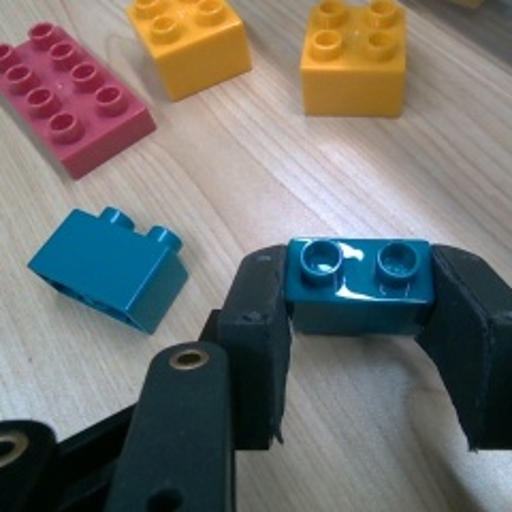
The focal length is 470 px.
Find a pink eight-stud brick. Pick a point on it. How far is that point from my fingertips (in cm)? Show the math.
Where the fingertips would meet: at (357, 282), depth ≈ 11.2 cm
Pink eight-stud brick: at (67, 97), depth ≈ 15.1 cm
Forward = object depth - fingertip depth = 15.1 - 11.2 = 3.9 cm
Right of the fingertips ≈ -9.2 cm
Down from the fingertips ≈ -5.8 cm
Straight-line distance = √(forward² + right² + down²) = √(3.9² + (-9.2)² + (-5.8)²) = 11.6 cm
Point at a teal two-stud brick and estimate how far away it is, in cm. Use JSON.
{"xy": [357, 282], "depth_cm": 8.9}
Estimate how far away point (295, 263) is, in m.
0.092
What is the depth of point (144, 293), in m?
0.109
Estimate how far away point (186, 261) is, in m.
0.129
